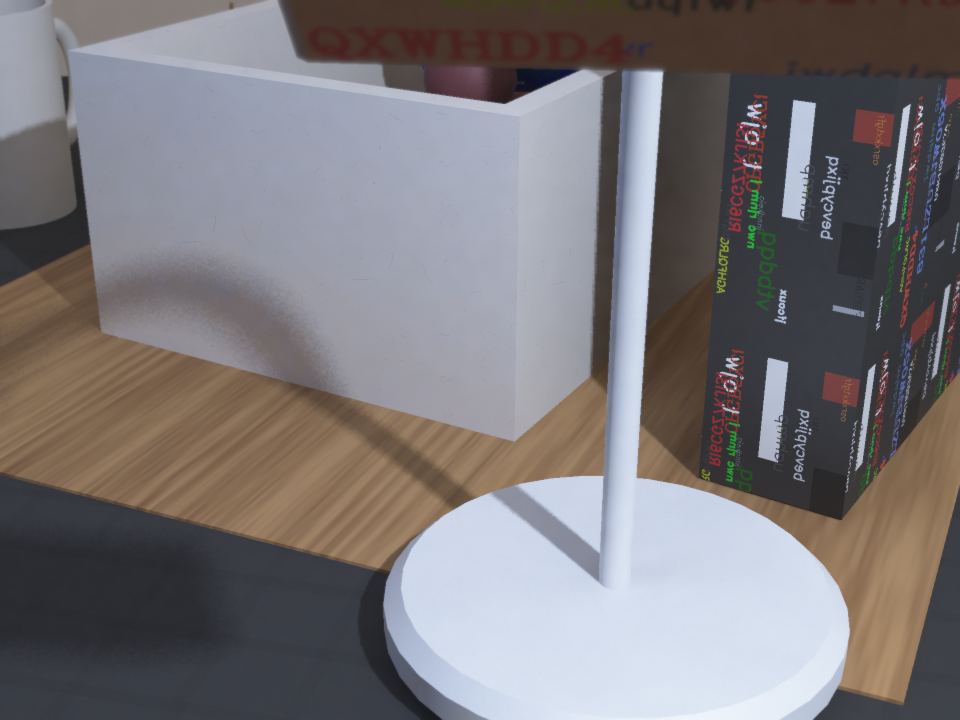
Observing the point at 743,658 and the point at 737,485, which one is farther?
the point at 737,485

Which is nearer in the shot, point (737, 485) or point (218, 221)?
point (737, 485)

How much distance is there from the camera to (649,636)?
366 millimetres

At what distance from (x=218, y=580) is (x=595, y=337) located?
195 millimetres

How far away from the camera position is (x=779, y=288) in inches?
17.18

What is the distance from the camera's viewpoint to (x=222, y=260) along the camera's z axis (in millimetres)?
543

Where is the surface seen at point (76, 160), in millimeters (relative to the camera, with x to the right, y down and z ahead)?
(-242, -119, 831)

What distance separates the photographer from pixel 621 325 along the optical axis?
347mm

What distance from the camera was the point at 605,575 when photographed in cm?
38.5

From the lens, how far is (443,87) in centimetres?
61.9

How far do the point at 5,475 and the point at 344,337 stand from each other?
13.1 cm

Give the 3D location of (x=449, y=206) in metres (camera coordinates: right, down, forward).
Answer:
(-0.011, -0.053, 0.480)

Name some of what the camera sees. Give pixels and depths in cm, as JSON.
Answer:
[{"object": "mug", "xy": [34, 116], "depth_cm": 70.4}]

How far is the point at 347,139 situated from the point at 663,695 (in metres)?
0.238

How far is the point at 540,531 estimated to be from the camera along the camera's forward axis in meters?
0.413

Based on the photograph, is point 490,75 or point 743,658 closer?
point 743,658

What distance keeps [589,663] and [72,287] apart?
1.228 feet

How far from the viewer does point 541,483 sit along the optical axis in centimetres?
43.9
